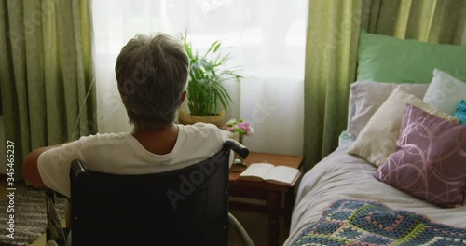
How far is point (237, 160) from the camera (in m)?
2.24
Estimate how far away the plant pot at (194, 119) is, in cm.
237.7
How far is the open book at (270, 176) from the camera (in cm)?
207.0
